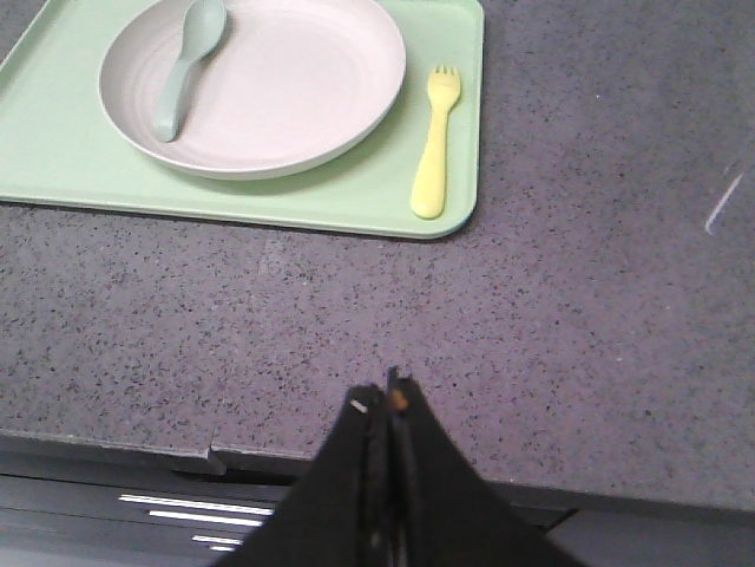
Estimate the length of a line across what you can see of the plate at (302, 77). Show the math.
Physical size ≈ 21.3 cm
Edge pixels: (99, 89), (398, 89)
Apparent size = 398 − 99 = 299 px
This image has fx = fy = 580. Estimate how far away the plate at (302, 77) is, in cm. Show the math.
Distance from the camera = focal length × physical size / apparent size = 580 × 21.3 / 299 = 41.3 cm
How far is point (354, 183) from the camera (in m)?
0.398
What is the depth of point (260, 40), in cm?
48.2
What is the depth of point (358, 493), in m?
0.076
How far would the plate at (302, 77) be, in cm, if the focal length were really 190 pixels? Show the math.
Distance from the camera = focal length × physical size / apparent size = 190 × 21.3 / 299 = 13.5 cm
